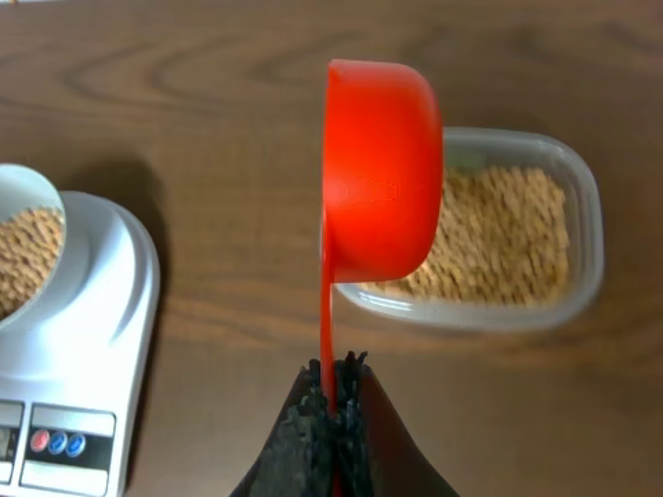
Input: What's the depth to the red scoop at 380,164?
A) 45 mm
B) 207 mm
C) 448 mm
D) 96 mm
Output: D
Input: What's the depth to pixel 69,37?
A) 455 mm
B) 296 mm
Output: A
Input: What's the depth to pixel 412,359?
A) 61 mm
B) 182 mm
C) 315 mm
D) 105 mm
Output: C
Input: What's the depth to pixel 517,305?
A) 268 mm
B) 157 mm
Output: A
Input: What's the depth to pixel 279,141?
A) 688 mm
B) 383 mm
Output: B
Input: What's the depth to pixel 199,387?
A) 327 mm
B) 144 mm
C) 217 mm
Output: A
